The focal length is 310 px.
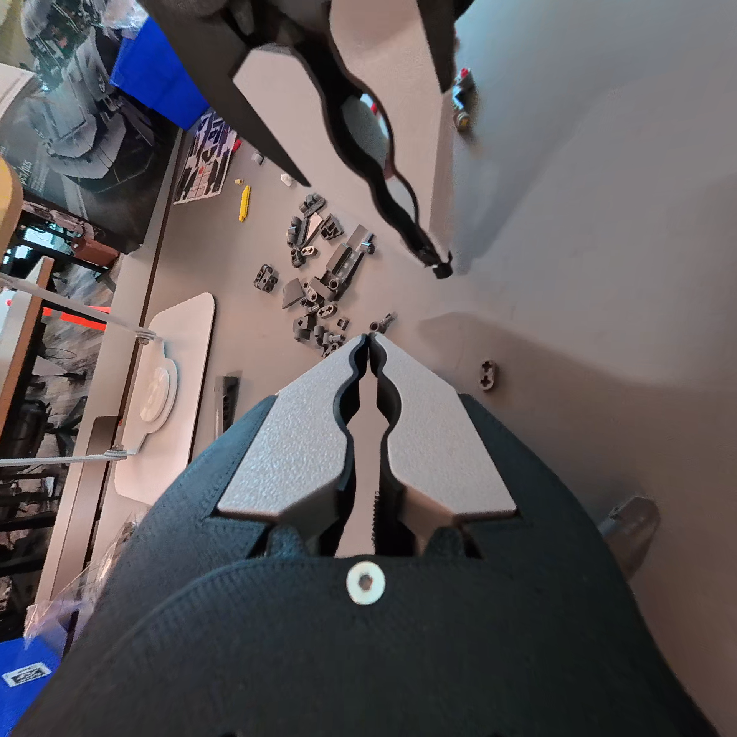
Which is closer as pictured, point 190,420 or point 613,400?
point 613,400

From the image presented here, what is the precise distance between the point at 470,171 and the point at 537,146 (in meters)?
0.04

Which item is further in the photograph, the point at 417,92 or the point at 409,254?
the point at 409,254

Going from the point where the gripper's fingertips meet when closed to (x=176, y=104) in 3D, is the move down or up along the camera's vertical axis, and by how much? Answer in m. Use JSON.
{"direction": "up", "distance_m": 0.395}

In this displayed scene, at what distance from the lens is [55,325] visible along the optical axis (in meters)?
4.36

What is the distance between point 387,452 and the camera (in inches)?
2.99

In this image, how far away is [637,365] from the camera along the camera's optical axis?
123 millimetres

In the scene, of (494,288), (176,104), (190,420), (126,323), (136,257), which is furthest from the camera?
(136,257)

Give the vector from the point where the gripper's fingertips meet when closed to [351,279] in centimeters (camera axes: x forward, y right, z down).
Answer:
(7.3, -1.3, -4.9)

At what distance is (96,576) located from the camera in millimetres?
299

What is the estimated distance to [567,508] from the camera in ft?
0.21

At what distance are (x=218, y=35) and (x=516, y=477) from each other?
157mm

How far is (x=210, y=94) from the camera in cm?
11.2

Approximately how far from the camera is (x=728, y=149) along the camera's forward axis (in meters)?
0.12

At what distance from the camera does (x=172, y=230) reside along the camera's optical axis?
1.516ft

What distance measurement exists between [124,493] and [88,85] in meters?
0.59

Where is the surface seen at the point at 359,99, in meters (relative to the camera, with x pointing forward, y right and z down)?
(0.132, -0.004, -0.115)

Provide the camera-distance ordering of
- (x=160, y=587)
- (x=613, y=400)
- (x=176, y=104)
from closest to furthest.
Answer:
1. (x=160, y=587)
2. (x=613, y=400)
3. (x=176, y=104)

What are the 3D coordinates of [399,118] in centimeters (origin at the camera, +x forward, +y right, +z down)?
(10.4, 1.0, -8.4)

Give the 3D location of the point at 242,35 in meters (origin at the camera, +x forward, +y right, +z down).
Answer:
(0.100, -0.040, -0.107)

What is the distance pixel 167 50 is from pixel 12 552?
15.029 ft

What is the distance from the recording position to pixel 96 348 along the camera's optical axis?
10.599 feet

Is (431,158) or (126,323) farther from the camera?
(126,323)

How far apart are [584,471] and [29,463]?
0.40 meters

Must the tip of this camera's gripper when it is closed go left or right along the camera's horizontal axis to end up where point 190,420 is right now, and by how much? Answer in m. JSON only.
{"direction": "left", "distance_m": 0.176}

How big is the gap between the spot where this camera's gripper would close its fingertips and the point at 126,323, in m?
0.33

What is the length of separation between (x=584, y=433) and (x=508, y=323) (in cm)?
6.0
